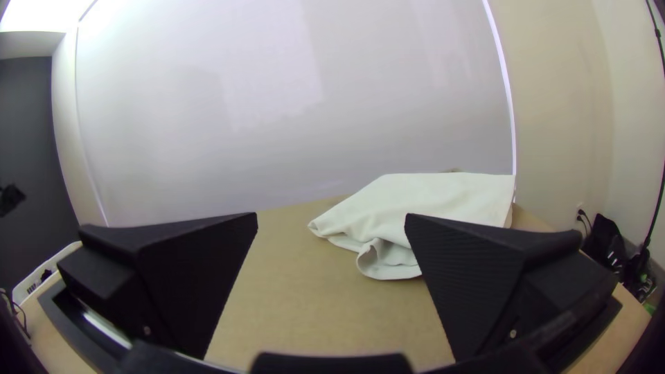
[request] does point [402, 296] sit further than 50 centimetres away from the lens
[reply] no
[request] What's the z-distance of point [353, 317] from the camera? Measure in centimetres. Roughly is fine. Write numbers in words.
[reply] twenty-one centimetres
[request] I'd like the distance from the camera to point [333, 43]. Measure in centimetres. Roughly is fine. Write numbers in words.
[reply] sixty centimetres
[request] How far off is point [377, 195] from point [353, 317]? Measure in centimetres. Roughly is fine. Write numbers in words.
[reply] twenty-three centimetres
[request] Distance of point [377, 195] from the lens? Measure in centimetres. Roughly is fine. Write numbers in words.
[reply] forty-one centimetres
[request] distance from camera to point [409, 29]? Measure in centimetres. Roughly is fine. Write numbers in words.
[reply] fifty-eight centimetres
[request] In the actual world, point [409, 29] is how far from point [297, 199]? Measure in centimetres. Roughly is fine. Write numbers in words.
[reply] sixty centimetres
